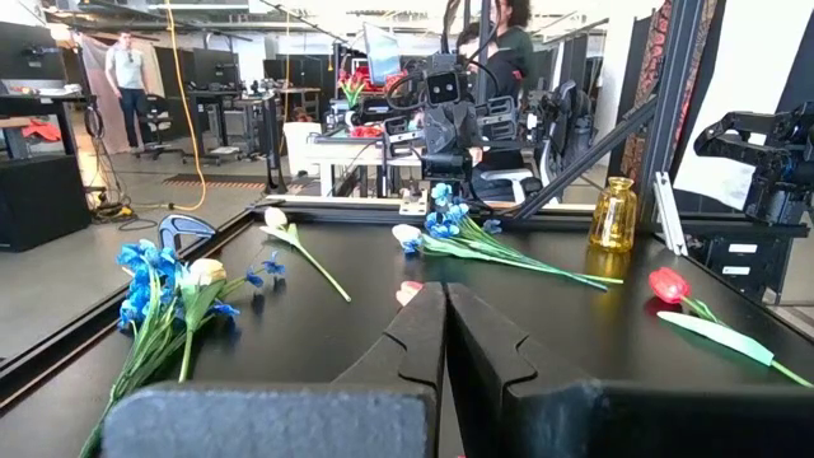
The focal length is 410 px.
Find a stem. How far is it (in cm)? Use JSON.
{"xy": [779, 367], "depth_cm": 37.4}
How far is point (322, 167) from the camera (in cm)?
183.3
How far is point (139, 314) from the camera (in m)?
0.41
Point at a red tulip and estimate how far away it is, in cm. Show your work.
Position in the image: (670, 288)
Edge pixels: (653, 270), (681, 298)
Size in the image = √((681 − 653)² + (298 − 270)²) = 40 px
Physical size ≈ 4.5 cm
Distance from the camera = focal length × physical size ÷ size in the image = 410 × 4.5 ÷ 40 = 46.1 cm
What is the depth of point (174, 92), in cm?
496.8
